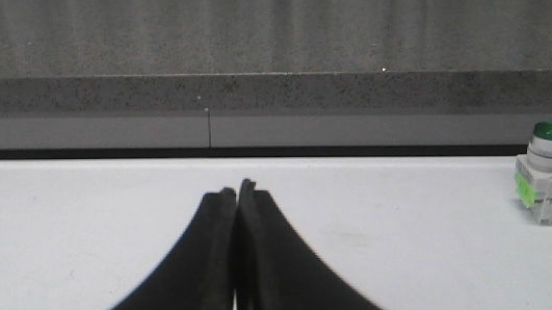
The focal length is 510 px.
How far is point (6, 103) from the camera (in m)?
0.532
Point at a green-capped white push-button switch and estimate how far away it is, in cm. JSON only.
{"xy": [546, 173], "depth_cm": 41.2}
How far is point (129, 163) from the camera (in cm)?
54.5
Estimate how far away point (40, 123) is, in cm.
54.7
